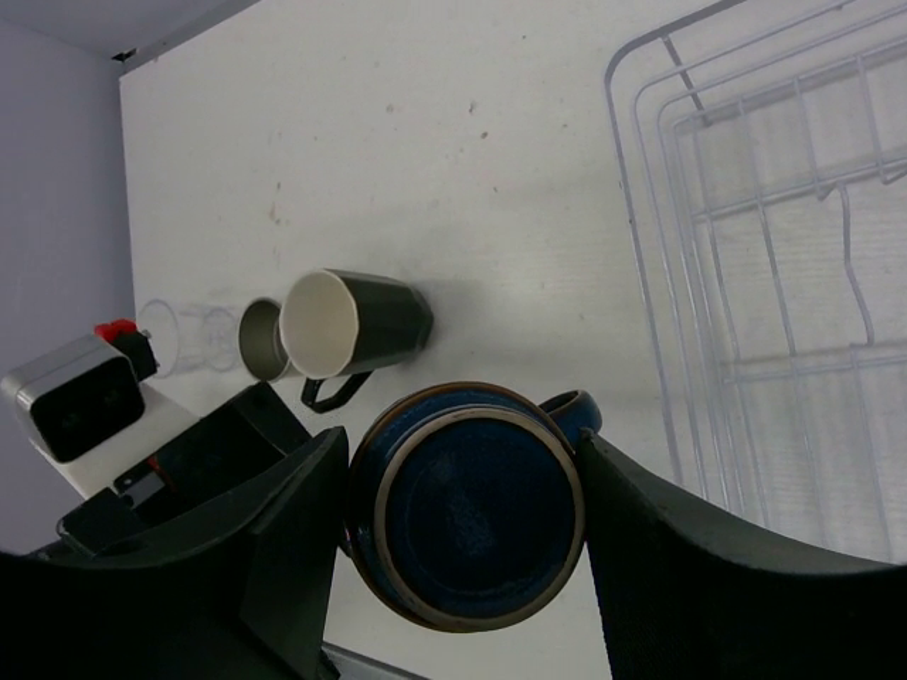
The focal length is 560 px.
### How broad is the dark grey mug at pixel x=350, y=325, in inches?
I'd say 4.4 inches.

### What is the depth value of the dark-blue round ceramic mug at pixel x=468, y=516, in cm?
Its depth is about 12.6 centimetres.

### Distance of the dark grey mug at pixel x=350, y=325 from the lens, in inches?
It's about 16.0 inches away.

